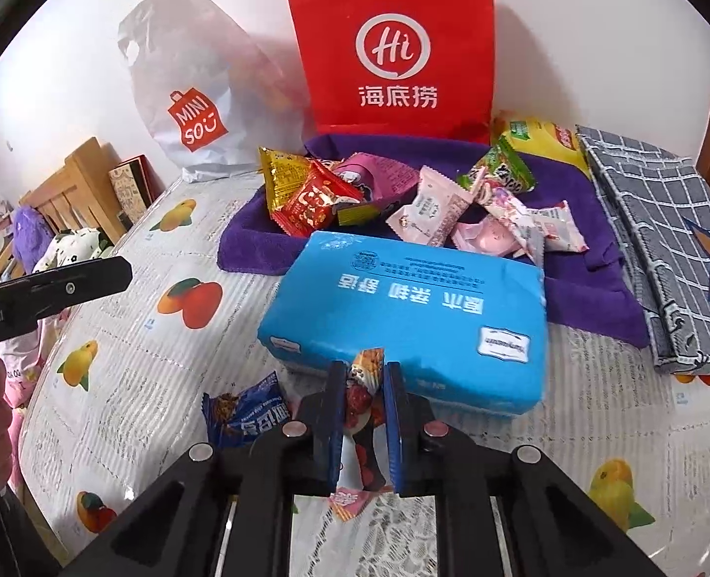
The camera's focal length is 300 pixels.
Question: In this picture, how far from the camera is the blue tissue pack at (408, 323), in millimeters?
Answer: 148 millimetres

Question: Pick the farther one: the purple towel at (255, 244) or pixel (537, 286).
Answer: The purple towel at (255, 244)

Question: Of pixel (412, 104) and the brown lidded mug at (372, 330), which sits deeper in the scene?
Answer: I can't see the brown lidded mug here.

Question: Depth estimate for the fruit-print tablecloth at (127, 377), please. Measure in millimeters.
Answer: 214 millimetres

